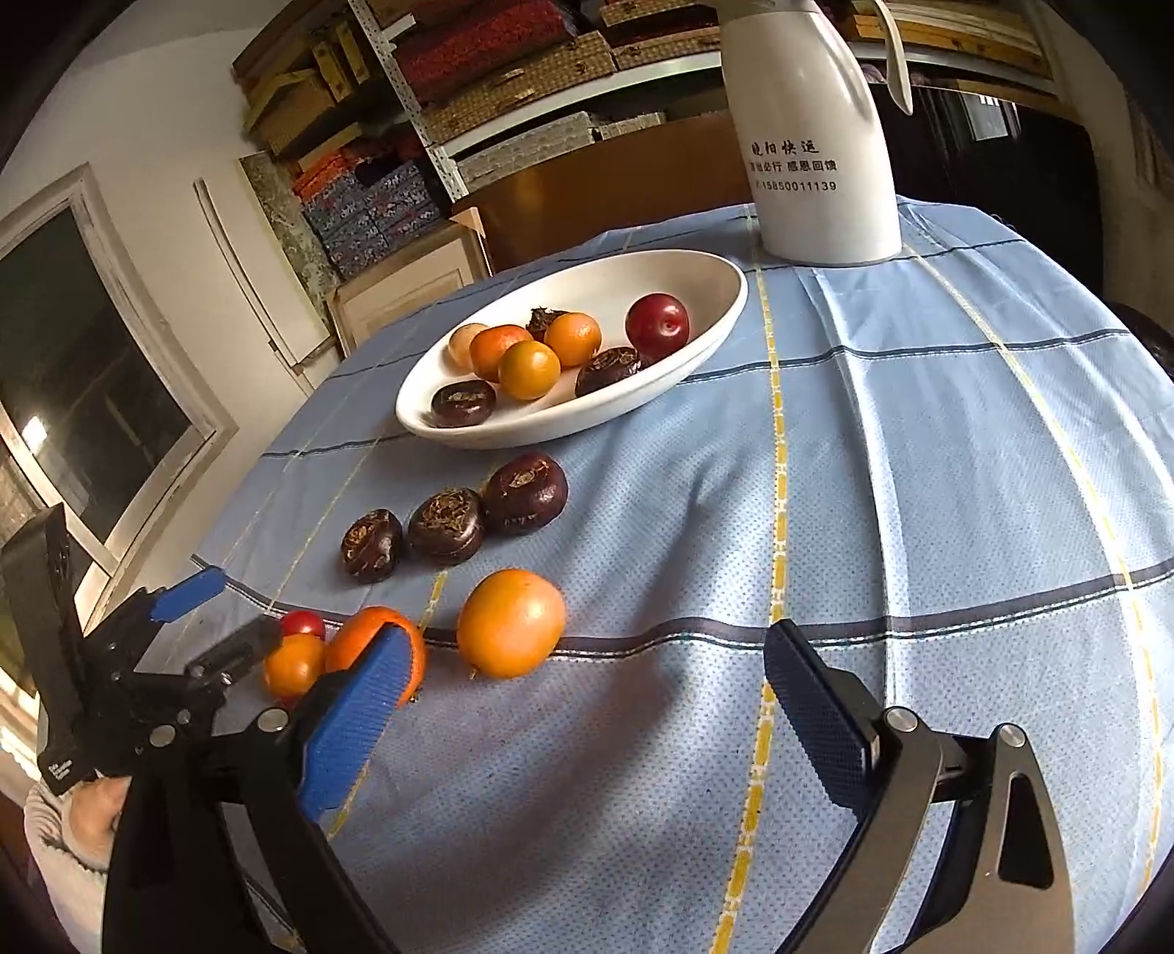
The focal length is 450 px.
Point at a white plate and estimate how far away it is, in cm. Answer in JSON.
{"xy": [706, 282], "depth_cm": 30.1}
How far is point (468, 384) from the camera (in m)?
0.28
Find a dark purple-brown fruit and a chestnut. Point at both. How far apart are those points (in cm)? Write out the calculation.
Dark purple-brown fruit: pixel (523, 494), depth: about 20.3 cm
Chestnut: pixel (446, 528), depth: about 20.6 cm
Gap in the image plane: about 4.1 cm
Depth gap = 20.6 - 20.3 = 0.3 cm
Distance = sqrt(gap in the image plane^2 + depth gap^2) = sqrt(4.1^2 + 0.3^2) = 4.1 cm
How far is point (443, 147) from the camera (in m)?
0.94
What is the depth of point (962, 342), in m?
0.19
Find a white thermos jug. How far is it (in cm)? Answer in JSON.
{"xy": [805, 177], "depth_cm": 26.0}
